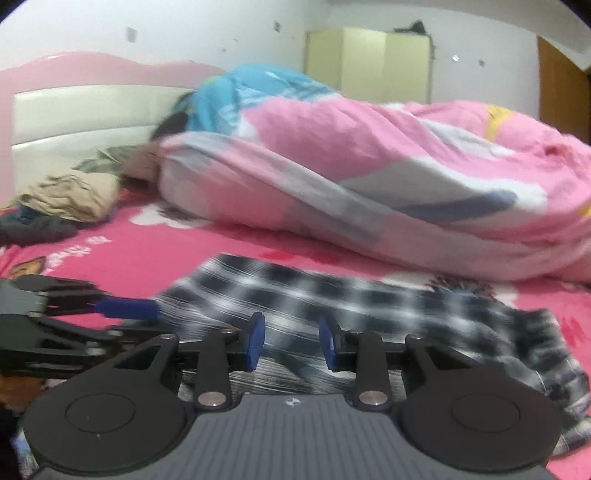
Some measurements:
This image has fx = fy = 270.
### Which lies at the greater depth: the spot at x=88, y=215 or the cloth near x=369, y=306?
the spot at x=88, y=215

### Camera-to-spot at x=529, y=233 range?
about 13 in

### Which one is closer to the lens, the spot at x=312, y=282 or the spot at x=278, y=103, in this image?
the spot at x=312, y=282

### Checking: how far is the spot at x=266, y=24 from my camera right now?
about 58 in

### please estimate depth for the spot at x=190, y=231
about 20 in

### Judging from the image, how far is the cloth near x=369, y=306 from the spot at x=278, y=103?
about 16 in

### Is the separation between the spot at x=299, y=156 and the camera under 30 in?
yes

